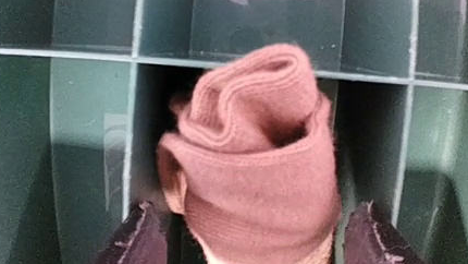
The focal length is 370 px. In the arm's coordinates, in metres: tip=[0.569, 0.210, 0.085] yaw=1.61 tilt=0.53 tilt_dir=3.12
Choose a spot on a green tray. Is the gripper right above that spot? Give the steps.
Green tray: pixel (12, 158)
Going straight down, the gripper lands at: (256, 226)
Error right in the image ≈ -0.088 m
Error up in the image ≈ 0.003 m
Image right, in the arm's axes = (cos(yaw), sin(yaw)) = (cos(1.61), sin(1.61)) = (-0.039, 0.999)
Image up, in the arm's axes = (-sin(yaw), cos(yaw)) = (-0.999, -0.039)
Move = error right × image right + error up × image up = -0.088 × (-0.039, 0.999) + 0.003 × (-0.999, -0.039) = (0.000, -0.088) m
New position = tip + move = (0.569, 0.210) + (0.000, -0.088) = (0.569, 0.122) m
Length of the move = √(0.000² + (-0.088)²) = 0.088 m
Lined up (within 0.02 m)? 0.088 ≥ 0.02, so no
